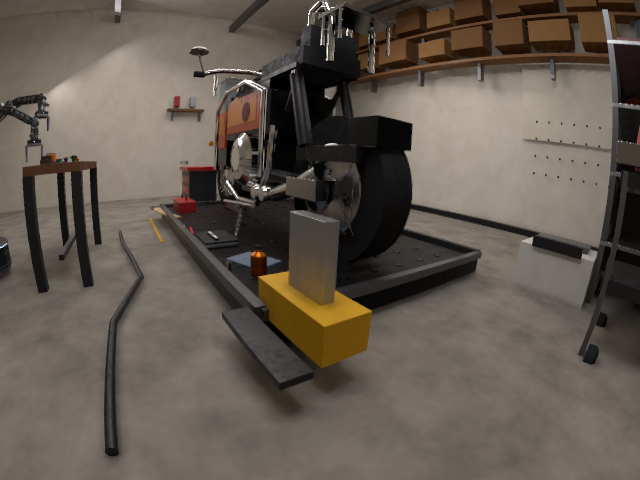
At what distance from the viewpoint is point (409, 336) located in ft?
4.66

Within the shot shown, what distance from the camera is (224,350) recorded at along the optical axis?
1.23 meters

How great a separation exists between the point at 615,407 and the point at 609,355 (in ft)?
1.57

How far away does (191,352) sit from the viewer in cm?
118.6

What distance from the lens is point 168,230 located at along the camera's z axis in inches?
126.57

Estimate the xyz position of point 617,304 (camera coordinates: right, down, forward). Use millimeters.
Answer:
(2340, 507, 1648)

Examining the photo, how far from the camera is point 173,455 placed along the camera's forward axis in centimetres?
67.5

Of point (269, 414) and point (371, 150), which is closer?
point (269, 414)

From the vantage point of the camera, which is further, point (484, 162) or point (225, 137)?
point (484, 162)

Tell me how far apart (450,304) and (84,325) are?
2048 mm

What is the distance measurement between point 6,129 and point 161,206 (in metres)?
4.45

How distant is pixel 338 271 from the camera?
1.87 meters

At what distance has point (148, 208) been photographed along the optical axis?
15.037 ft

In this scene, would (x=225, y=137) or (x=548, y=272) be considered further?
(x=225, y=137)

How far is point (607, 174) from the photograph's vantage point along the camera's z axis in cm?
291.4

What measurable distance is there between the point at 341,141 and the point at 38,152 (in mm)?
6181

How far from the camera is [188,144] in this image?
6083 mm

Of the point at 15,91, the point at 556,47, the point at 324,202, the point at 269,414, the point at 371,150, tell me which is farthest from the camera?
the point at 15,91

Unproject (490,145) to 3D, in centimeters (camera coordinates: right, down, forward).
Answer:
(275.2, -152.5, 440.9)

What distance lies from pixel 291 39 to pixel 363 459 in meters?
8.27

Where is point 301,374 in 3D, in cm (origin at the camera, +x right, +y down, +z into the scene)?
(-5.5, 40.0, 87.7)

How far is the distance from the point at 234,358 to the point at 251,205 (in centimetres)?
140.9

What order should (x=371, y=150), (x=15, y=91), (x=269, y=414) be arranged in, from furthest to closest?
(x=15, y=91), (x=371, y=150), (x=269, y=414)
